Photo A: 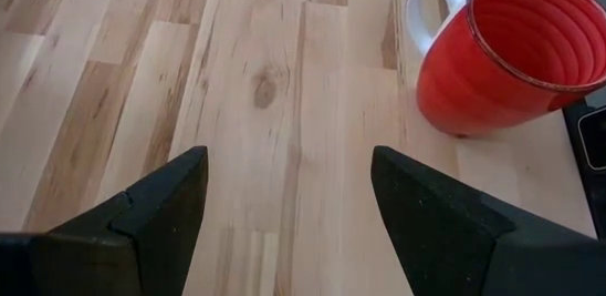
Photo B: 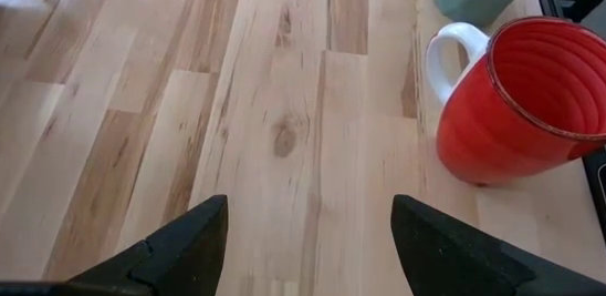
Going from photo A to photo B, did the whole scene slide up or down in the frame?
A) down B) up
A) down
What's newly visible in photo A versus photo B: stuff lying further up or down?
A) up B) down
B) down
